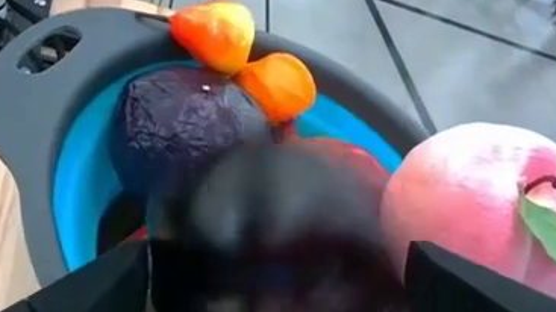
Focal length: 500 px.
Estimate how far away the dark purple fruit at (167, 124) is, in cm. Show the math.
Physical size: about 5.5 cm
Edges: (109, 151), (240, 91)
Size in the image = sqrt((240 - 109)^2 + (151 - 91)^2) = 144 px
Distance from the camera = focal length * physical size / size in the image = 500 * 5.5 / 144 = 19.1 cm
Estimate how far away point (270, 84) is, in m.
0.20
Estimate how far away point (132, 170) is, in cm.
17.8
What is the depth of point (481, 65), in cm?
274.6
